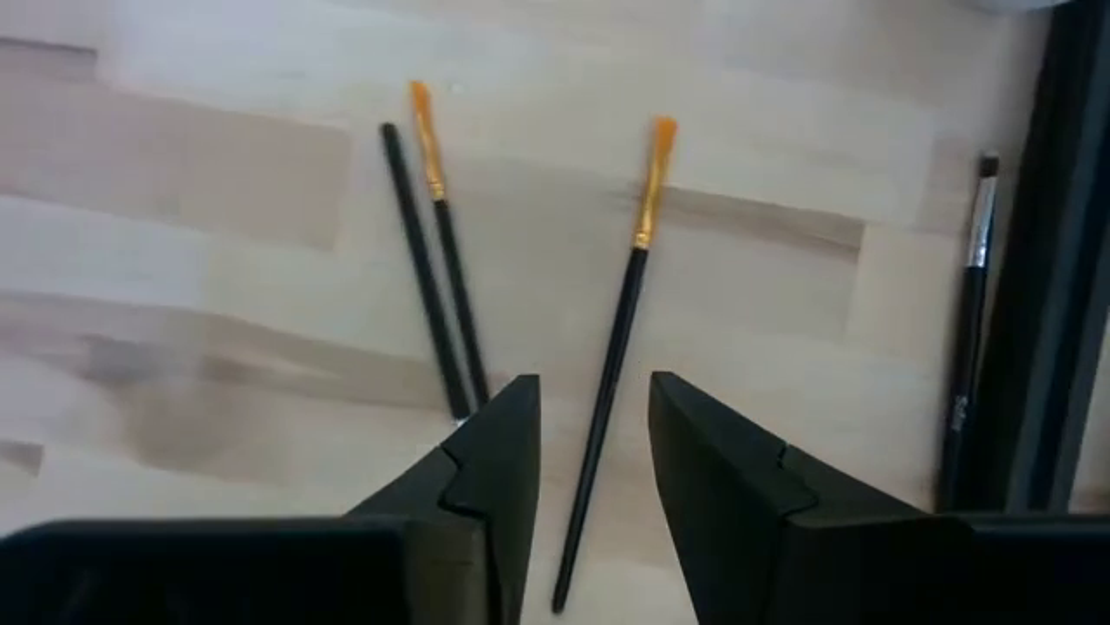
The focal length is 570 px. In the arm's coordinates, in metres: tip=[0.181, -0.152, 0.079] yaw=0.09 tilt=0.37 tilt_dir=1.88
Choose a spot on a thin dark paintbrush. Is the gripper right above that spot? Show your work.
Thin dark paintbrush: at (665, 124)
Where the gripper would land: (604, 364)
Error right in the image ≈ 0.021 m
Error up in the image ≈ 0.083 m
Image right, in the arm's axes = (cos(yaw), sin(yaw)) = (cos(0.09), sin(0.09)) = (0.996, 0.090)
Image up, in the arm's axes = (-sin(yaw), cos(yaw)) = (-0.090, 0.996)
Move = error right · image right + error up · image up = 0.021 · (0.996, 0.090) + 0.083 · (-0.090, 0.996) = (0.013, 0.085) m
Target = tip + move = (0.181, -0.152) + (0.013, 0.085) = (0.194, -0.067) m
Length of the move = √(0.013² + 0.085²) = 0.086 m
Lined up (within 0.02 m)? 0.086 ≥ 0.02, so no
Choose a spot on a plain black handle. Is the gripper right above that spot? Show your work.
Plain black handle: at (973, 296)
Where the gripper would land: (604, 364)
Error right in the image ≈ 0.126 m
Error up in the image ≈ 0.024 m
Image right, in the arm's axes = (cos(yaw), sin(yaw)) = (cos(0.09), sin(0.09)) = (0.996, 0.090)
Image up, in the arm's axes = (-sin(yaw), cos(yaw)) = (-0.090, 0.996)
Move = error right · image right + error up · image up = 0.126 · (0.996, 0.090) + 0.024 · (-0.090, 0.996) = (0.123, 0.035) m
Target = tip + move = (0.181, -0.152) + (0.123, 0.035) = (0.304, -0.117) m
Length of the move = √(0.123² + 0.035²) = 0.128 m
Lined up (within 0.02 m)? 0.128 ≥ 0.02, so no
